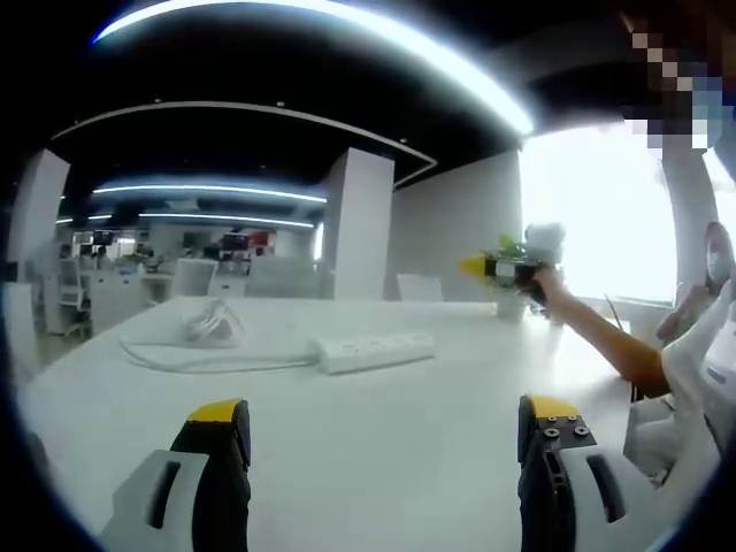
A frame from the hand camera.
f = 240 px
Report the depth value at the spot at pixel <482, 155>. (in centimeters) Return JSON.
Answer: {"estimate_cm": 249.4}
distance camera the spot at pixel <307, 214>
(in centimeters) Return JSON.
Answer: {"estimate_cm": 502.4}
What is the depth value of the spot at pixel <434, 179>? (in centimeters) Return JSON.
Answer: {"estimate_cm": 345.8}
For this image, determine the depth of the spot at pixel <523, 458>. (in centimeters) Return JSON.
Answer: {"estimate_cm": 6.3}
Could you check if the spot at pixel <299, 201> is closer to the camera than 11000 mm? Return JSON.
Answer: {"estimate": true}
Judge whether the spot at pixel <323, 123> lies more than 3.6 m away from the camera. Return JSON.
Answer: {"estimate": false}
